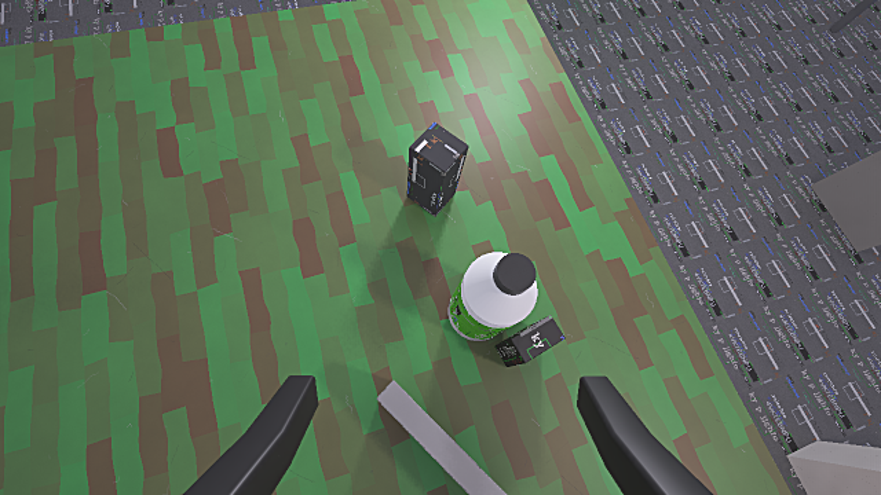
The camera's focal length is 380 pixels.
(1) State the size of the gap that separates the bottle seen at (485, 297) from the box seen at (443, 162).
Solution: 9.1 centimeters.
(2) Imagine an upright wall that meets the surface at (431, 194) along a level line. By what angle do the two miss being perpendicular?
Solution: 90°.
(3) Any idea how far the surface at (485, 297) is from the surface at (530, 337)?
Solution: 8.3 centimeters.
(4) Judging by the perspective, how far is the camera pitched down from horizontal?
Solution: 69°.
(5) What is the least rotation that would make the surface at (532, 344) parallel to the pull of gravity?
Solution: 90°.
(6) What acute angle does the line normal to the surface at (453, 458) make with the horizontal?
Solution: 90°.
